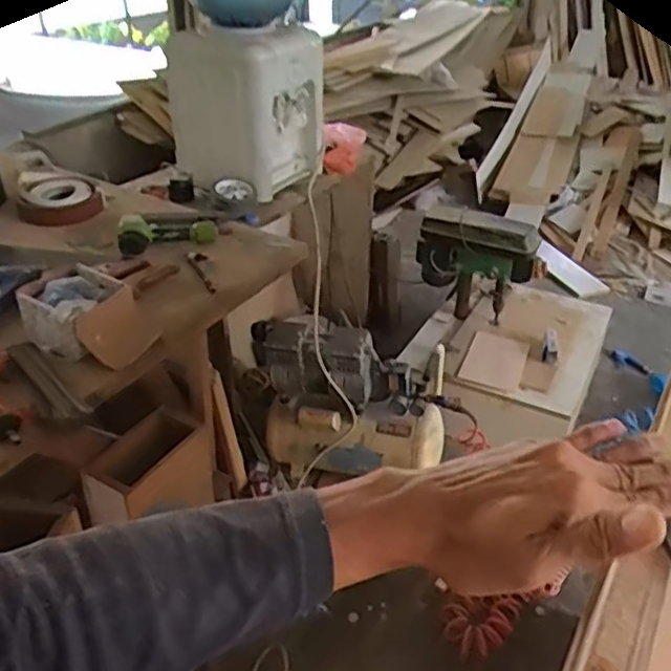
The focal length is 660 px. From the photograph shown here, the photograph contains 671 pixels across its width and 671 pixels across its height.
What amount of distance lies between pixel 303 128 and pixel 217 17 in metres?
0.332

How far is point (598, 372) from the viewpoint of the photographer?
7.412ft

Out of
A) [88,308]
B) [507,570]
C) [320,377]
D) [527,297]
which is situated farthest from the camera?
[527,297]

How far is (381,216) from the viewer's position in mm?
2942

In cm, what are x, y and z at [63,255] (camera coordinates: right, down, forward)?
(-54.3, -16.0, 131.4)

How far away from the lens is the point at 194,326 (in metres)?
1.161

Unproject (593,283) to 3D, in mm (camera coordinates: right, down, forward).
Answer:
(1023, -205, 2607)

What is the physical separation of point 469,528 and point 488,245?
1671 mm

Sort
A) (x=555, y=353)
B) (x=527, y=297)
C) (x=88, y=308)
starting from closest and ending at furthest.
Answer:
1. (x=88, y=308)
2. (x=555, y=353)
3. (x=527, y=297)

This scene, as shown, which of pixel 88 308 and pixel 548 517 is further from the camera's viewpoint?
pixel 88 308

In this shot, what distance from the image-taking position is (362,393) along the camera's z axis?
1.704 meters

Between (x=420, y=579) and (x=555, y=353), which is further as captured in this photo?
(x=555, y=353)

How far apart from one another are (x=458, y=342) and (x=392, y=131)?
946 mm

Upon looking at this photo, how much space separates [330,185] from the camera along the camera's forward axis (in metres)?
1.787

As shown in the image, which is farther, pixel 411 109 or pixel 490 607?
pixel 411 109

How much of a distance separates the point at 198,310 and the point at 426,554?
2.859 ft

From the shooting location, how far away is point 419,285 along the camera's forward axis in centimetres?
257.9

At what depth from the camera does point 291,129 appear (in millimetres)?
1611

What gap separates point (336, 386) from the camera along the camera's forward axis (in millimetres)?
1687

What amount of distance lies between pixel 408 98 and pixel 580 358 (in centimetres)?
118.9

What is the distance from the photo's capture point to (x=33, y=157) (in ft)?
4.619

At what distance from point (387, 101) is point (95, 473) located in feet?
5.918

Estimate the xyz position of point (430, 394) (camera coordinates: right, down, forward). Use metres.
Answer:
(0.245, 0.153, 1.698)
